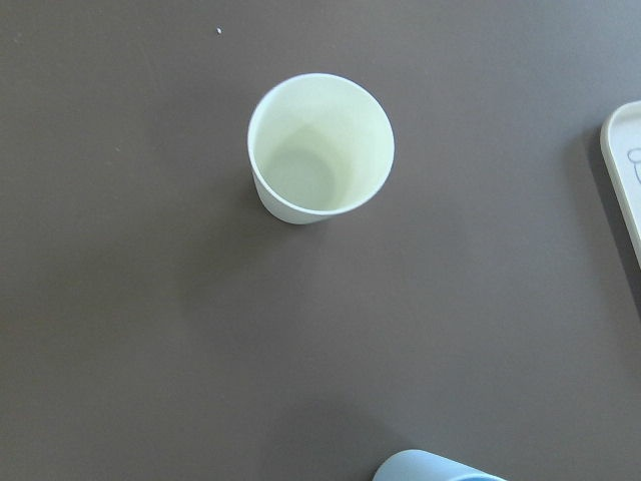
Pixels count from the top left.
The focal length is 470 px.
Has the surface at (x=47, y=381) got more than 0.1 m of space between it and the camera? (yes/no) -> Yes
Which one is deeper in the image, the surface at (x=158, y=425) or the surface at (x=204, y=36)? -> The surface at (x=204, y=36)
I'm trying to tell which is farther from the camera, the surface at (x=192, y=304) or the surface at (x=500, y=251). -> The surface at (x=500, y=251)
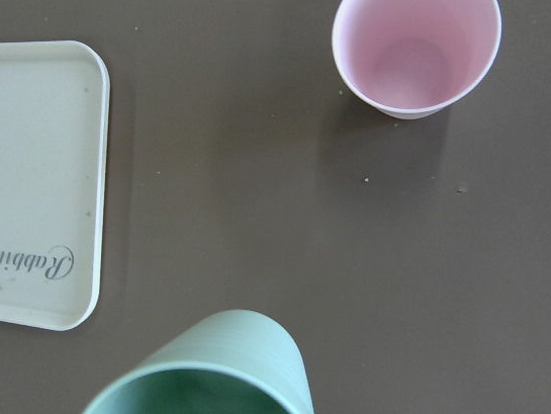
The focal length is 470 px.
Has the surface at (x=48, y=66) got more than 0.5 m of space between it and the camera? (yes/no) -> No
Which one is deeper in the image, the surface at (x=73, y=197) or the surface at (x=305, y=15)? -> The surface at (x=73, y=197)
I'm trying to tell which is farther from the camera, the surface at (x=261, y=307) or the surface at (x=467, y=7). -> The surface at (x=261, y=307)
